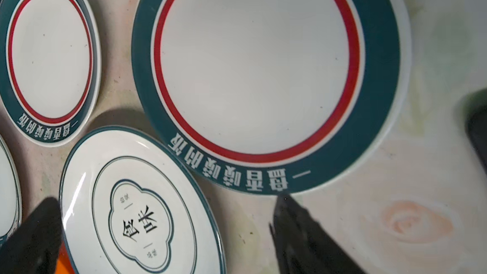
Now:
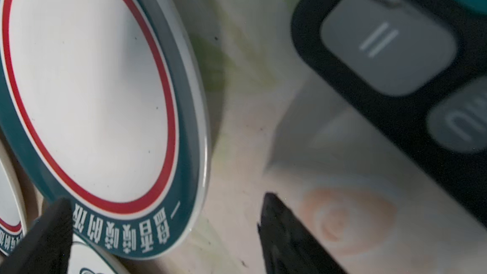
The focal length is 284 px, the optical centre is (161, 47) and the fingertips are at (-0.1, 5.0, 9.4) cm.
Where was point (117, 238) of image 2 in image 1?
[217, 171]
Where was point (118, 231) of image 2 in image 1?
[220, 168]
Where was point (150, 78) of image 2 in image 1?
[328, 87]
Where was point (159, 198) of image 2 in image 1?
[281, 161]
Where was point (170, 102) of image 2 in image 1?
[342, 111]
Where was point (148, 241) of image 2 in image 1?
[256, 184]
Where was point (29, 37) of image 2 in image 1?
out of view
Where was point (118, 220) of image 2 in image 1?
[222, 160]
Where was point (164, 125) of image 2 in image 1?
[320, 120]
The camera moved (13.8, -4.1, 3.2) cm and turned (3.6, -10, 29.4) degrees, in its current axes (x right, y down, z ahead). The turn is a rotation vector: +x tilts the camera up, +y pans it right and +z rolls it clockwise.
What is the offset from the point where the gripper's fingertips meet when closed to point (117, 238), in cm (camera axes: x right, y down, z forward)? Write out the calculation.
Same point in image 1: (217, 171)
Lens distortion: small
Corrected for the turn = (217, 171) rotated by (-3.6, 10, -29.4) degrees = (337, 140)
Shift in x = 337 - 117 = 220 px
Pixels from centre = 337 - 161 = 176 px
Depth = (focal length * move right - pixels from centre * move ahead) / shift = (284 * 13.8 - 176 * 3.2) / 220 = (3919.2 - 563.2) / 220 = 3356 / 220 = 15.3 cm
Right of the camera: about -2.4 cm
Down from the camera: about 9.6 cm
From the fingertips = (right, down, depth) - fingertips = (-2.4, 9.6, 15.3) - (-0.1, 5.0, 9.4) = (-2.3, 4.6, 5.9) cm
Between the fingers? no
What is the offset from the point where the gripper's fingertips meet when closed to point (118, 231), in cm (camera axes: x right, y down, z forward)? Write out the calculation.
Same point in image 1: (220, 168)
Lens distortion: small
Corrected for the turn = (220, 168) rotated by (-3.6, 10, -29.4) degrees = (338, 136)
Shift in x = 338 - 118 = 220 px
Pixels from centre = 338 - 161 = 177 px
Depth = (focal length * move right - pixels from centre * move ahead) / shift = (284 * 13.8 - 177 * 3.2) / 220 = (3919.2 - 566.4) / 220 = 3352.8 / 220 = 15.2 cm
Right of the camera: about -2.3 cm
Down from the camera: about 9.2 cm
From the fingertips = (right, down, depth) - fingertips = (-2.3, 9.2, 15.2) - (-0.1, 5.0, 9.4) = (-2.2, 4.2, 5.8) cm
Between the fingers? no
